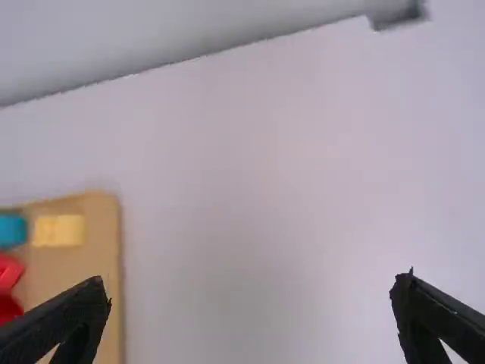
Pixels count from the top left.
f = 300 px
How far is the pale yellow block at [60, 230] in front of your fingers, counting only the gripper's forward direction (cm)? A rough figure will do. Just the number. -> 19
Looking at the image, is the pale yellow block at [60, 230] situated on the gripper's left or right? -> left
